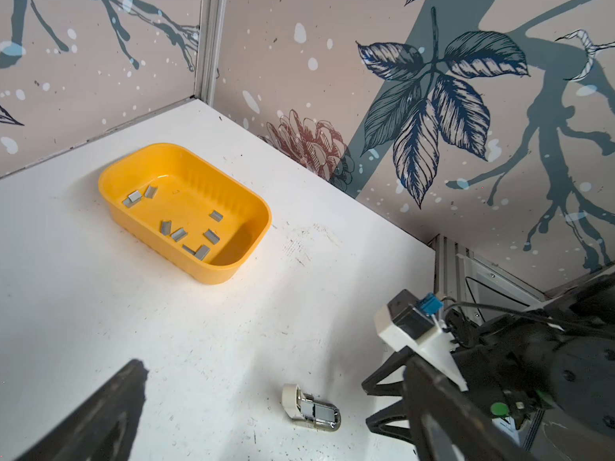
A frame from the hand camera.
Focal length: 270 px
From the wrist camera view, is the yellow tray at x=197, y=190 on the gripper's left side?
yep
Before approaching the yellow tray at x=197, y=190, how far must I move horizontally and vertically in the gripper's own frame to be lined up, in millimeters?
left: 136, down: 92
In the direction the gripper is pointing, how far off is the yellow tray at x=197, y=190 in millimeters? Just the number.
407
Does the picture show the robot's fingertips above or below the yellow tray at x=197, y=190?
below
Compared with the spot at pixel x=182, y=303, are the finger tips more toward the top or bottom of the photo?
bottom
